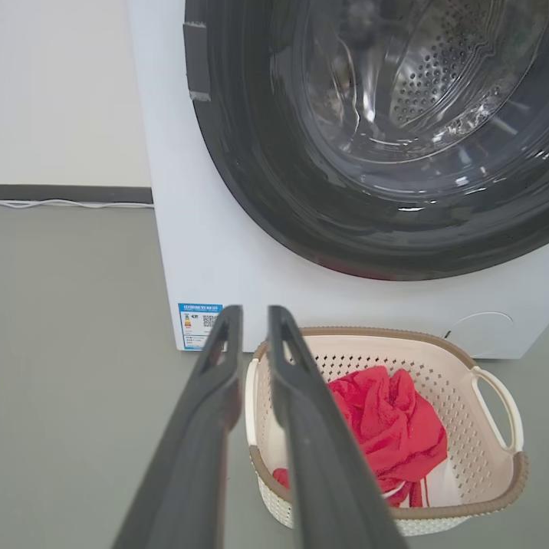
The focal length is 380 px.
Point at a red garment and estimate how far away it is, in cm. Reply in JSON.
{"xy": [389, 415], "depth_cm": 48.8}
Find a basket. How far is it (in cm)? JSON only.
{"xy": [481, 478], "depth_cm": 42.8}
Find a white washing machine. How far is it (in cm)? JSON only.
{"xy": [405, 145], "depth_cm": 44.9}
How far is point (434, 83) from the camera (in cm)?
41.7
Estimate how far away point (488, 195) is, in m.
0.450
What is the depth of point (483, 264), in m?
0.474
